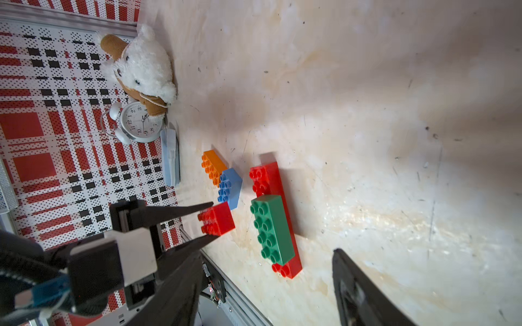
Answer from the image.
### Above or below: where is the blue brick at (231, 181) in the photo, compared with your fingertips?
above

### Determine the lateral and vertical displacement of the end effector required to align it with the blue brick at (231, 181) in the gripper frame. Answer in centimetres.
left 5.0, then down 6.6

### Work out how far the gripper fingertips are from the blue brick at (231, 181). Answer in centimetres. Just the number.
19.5

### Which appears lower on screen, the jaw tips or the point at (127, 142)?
the jaw tips

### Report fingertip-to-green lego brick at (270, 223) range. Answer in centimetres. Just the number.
9.5

